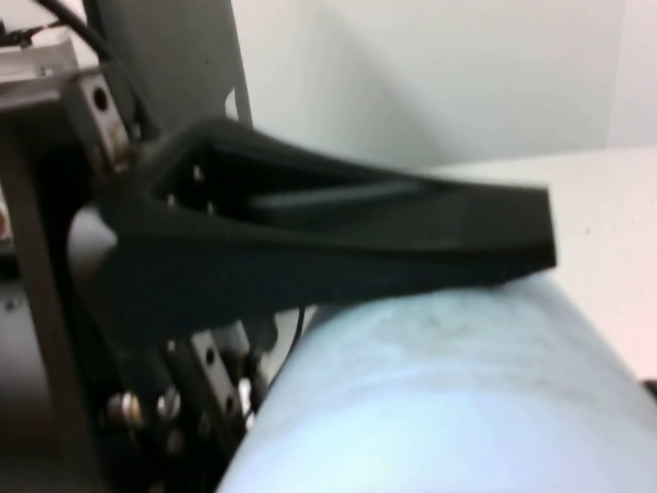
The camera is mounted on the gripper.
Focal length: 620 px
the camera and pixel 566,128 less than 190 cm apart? Yes
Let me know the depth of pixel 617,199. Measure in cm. 91.3 cm
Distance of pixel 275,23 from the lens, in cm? 105.2 cm
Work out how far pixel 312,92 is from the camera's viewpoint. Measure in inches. 43.9 in
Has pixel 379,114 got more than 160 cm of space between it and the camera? No
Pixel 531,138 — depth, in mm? 1130 mm
